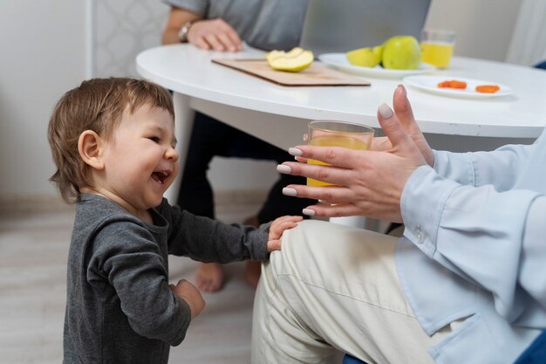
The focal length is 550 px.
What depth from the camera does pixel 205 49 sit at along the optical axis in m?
1.48

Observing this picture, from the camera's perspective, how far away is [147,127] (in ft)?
2.82

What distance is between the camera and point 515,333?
0.64 metres

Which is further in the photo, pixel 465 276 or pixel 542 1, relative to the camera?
pixel 542 1

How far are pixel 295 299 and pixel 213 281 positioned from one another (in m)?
0.92

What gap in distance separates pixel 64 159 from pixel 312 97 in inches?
17.1

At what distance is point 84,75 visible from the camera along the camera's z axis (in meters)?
2.03

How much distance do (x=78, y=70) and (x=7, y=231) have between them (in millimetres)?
628

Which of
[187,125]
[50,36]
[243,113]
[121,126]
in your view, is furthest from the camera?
[50,36]

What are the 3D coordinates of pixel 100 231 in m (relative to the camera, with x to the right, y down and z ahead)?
(-0.25, 0.07, 0.81)

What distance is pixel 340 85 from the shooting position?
1129mm

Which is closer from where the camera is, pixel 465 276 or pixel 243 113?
pixel 465 276

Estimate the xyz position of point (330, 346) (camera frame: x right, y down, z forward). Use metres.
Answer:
(0.09, 0.25, 0.84)

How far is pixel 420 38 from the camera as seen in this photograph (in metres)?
1.55

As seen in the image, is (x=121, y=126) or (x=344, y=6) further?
(x=344, y=6)

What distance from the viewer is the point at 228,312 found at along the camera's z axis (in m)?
1.61

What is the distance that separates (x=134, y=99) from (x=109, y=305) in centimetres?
32

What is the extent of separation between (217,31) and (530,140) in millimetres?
865

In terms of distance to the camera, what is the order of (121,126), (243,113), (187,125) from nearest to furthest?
(121,126), (243,113), (187,125)

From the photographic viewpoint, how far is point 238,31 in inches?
66.1

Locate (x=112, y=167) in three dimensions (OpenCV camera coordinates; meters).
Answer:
(-0.25, -0.02, 0.85)

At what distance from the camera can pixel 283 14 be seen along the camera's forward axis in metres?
1.66

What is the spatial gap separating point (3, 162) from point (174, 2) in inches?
36.1
